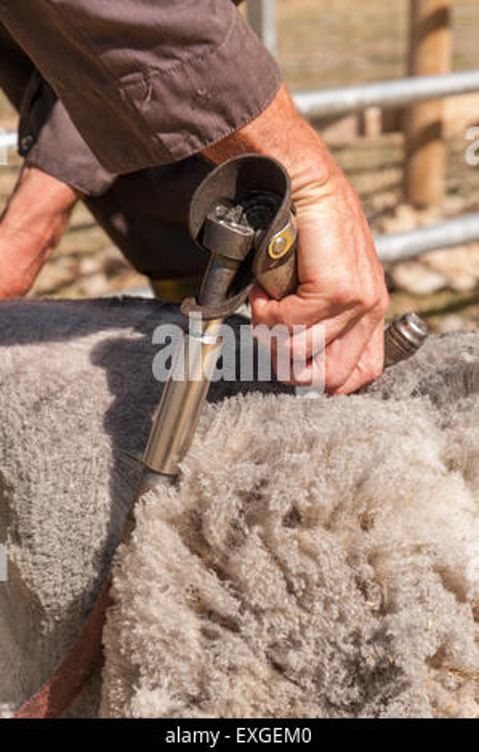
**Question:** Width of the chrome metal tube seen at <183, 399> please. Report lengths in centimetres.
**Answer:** 2.2 centimetres

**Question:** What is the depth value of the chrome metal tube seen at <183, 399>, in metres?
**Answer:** 0.749 metres

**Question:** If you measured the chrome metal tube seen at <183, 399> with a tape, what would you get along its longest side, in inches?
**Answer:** 3.3 inches

